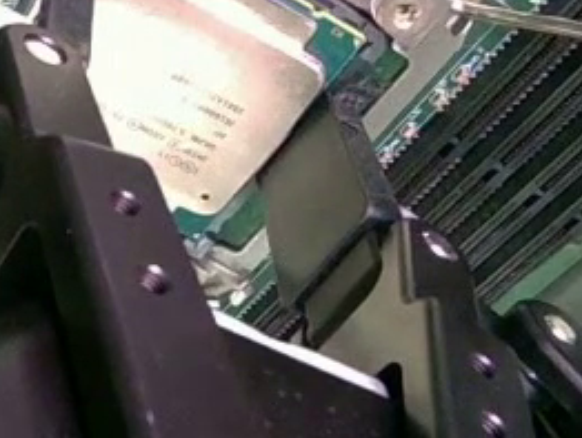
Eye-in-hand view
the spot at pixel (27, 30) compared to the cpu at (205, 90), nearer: The spot at pixel (27, 30).
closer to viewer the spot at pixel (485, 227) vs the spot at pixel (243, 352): The spot at pixel (243, 352).
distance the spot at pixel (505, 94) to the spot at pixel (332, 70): 3.2 cm.
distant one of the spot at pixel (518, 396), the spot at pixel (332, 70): The spot at pixel (332, 70).
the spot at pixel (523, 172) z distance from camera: 17.3 cm.
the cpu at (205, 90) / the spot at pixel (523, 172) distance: 6.3 cm.
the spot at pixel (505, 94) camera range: 16.2 cm.
